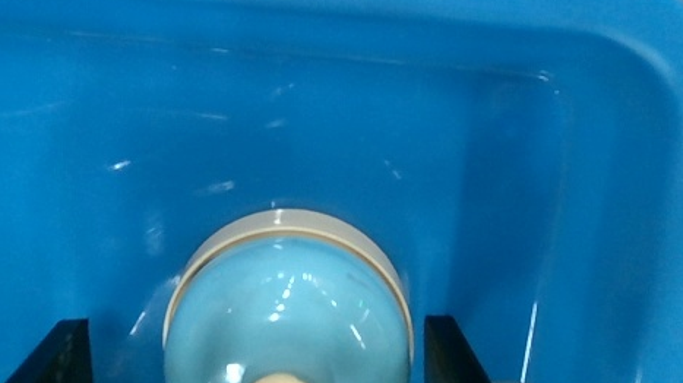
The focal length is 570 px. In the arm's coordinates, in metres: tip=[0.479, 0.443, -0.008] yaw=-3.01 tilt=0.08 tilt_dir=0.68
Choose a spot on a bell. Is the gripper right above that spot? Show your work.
Bell: at (285, 336)
Going straight down, the gripper lands at: (256, 326)
Offset right in the image ≈ 0.011 m
Offset up in the image ≈ 0.020 m
Image right, in the arm's axes = (cos(yaw), sin(yaw)) = (cos(-3.01), sin(-3.01)) = (-0.991, -0.131)
Image up, in the arm's axes = (-sin(yaw), cos(yaw)) = (0.131, -0.991)
Move = offset right · image right + offset up · image up = 0.011 · (-0.991, -0.131) + 0.020 · (0.131, -0.991) = (-0.008, -0.021) m
New position = tip + move = (0.479, 0.443) + (-0.008, -0.021) = (0.471, 0.422) m
Length of the move = √((-0.008)² + (-0.021)²) = 0.022 m
Lined up (within 0.02 m)? 0.022 ≥ 0.02, so no
